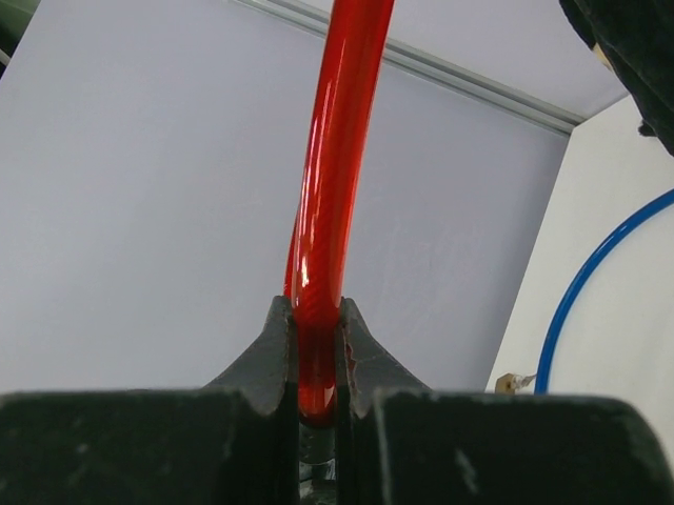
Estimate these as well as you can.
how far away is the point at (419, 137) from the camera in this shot Roughly 79 centimeters.
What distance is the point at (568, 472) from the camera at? Depth: 3 centimeters.
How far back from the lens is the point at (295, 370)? Roughly 9 centimeters.
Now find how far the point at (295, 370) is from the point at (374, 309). Estimated: 67 centimeters.
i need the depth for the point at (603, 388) About 47 centimeters from the camera.
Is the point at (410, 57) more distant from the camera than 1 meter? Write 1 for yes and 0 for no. 0
